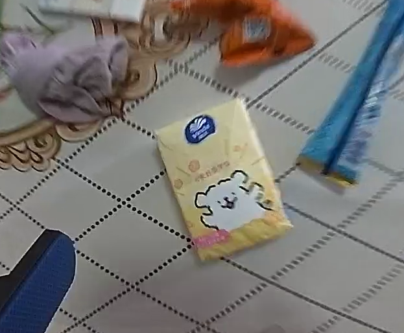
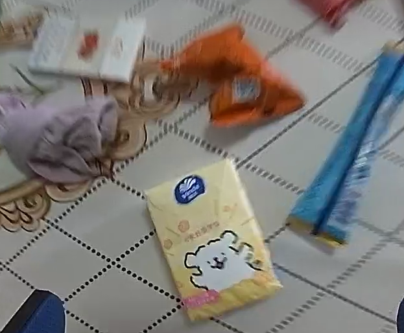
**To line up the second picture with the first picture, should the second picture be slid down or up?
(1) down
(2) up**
2

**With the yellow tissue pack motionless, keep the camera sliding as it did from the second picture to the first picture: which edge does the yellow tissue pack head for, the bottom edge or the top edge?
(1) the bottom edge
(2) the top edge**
2

